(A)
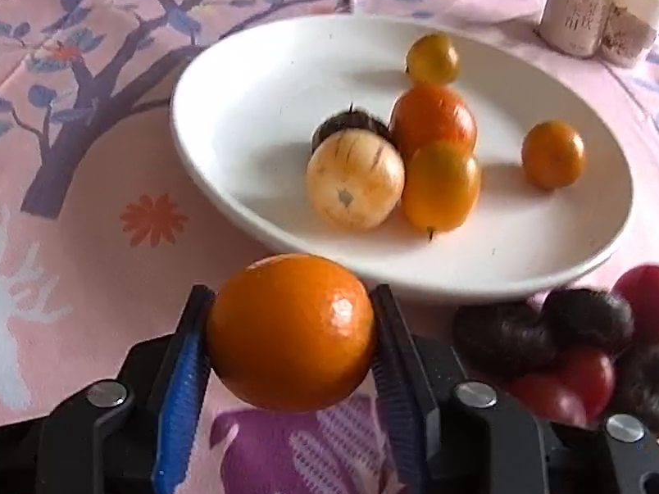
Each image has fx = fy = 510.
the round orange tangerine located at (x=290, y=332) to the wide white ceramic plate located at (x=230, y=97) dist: 8.3 inches
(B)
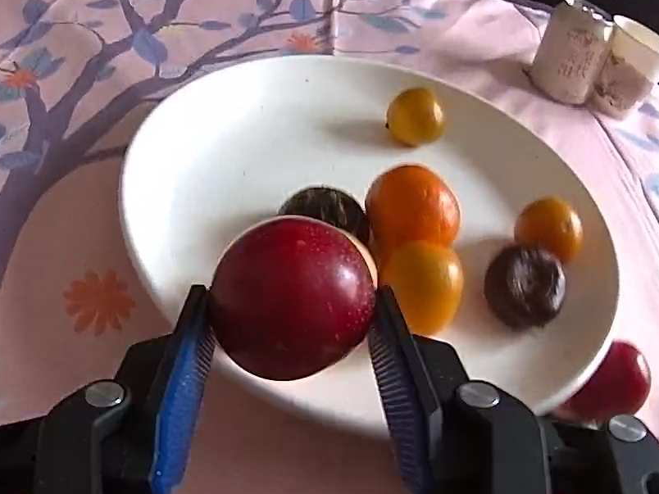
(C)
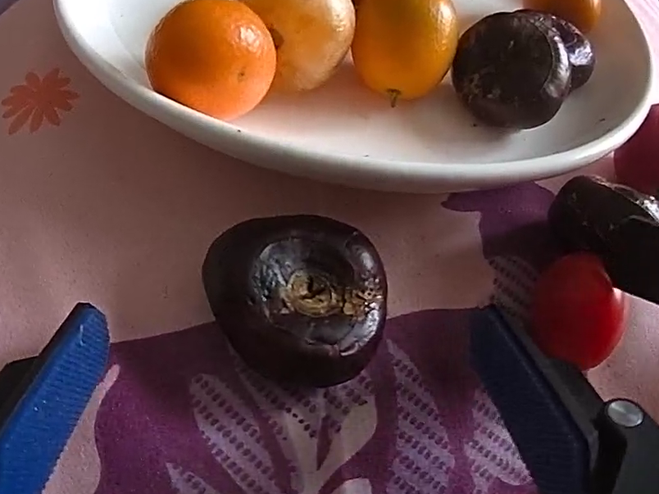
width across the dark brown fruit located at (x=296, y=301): 1.6 inches
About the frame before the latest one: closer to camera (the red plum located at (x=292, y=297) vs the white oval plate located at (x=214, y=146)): the red plum
